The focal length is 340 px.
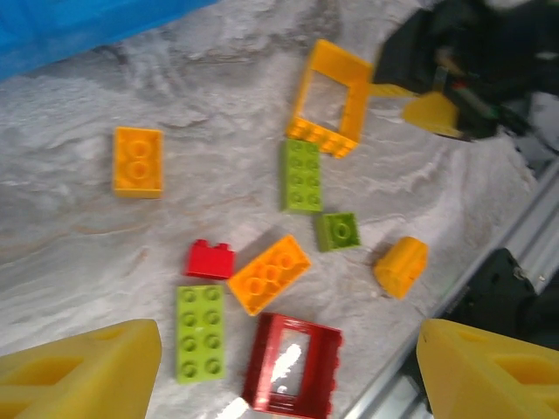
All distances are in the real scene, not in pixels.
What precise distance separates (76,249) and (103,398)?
0.200 m

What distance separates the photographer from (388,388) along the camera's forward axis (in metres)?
0.301

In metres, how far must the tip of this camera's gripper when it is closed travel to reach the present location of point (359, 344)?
0.233

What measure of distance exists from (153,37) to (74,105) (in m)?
0.092

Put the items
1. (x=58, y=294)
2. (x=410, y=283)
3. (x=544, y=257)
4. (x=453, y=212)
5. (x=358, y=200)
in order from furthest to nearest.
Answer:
(x=544, y=257) > (x=453, y=212) > (x=358, y=200) > (x=410, y=283) > (x=58, y=294)

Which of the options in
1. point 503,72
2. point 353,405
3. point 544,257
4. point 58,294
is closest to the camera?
point 503,72

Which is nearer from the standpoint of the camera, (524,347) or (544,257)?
(524,347)

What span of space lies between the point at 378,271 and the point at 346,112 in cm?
16.4

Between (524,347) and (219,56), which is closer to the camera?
(524,347)

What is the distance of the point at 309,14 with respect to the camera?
1.226 ft

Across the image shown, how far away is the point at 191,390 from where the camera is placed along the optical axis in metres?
0.241

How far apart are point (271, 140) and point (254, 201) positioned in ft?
0.201

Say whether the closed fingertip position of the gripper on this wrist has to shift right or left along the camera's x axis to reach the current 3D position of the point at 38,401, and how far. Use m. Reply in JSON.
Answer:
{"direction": "left", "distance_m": 0.041}

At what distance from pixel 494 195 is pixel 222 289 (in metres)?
0.357

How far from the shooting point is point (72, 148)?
25.0 cm

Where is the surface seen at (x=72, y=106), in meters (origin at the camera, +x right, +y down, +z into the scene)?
(-0.160, -0.079, 0.257)

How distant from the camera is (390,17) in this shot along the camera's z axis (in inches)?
16.77

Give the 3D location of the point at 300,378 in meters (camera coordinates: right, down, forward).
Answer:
(0.014, 0.135, 0.273)

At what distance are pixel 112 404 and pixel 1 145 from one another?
24.3cm

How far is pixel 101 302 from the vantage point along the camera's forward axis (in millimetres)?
233

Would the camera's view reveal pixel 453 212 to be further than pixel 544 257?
No

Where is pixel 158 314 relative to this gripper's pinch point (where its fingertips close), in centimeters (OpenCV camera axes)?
(-9.1, 4.0, 15.2)

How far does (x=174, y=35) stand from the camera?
11.98 inches

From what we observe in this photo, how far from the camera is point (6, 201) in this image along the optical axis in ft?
0.743

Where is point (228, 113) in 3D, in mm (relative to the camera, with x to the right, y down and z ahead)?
(-49, -87, 306)

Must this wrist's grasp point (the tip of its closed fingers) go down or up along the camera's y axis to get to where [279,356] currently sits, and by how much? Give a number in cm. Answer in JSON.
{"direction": "down", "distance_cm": 8.1}

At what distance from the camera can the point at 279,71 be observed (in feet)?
1.113
